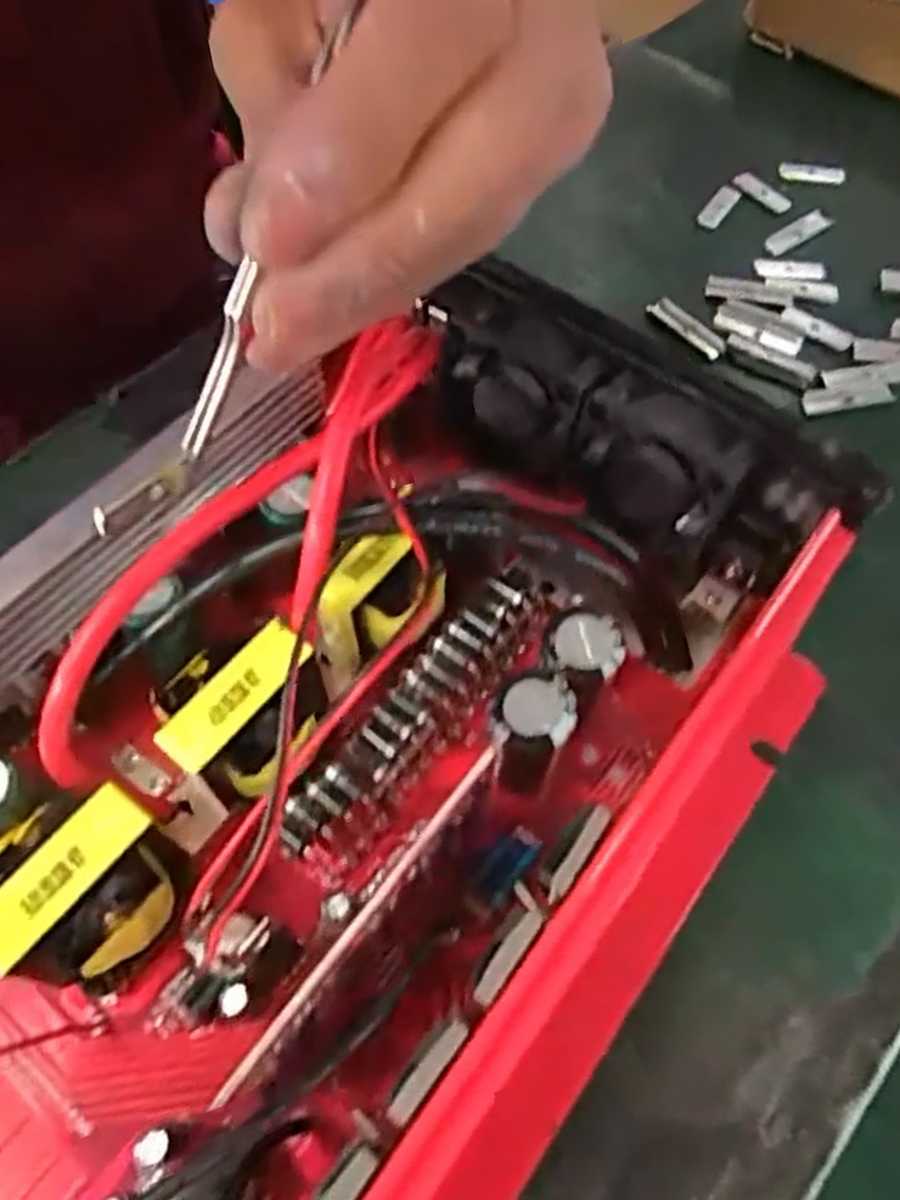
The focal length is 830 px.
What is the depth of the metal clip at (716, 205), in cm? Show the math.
Opposite edges: (735, 188), (701, 228)
Physical size ~ 2.0 cm
Apparent size = sqrt((735 - 701)**2 + (228 - 188)**2) = 52 px
Distance from the camera = focal length * physical size / apparent size = 830 * 2.0 / 52 = 31.9 cm
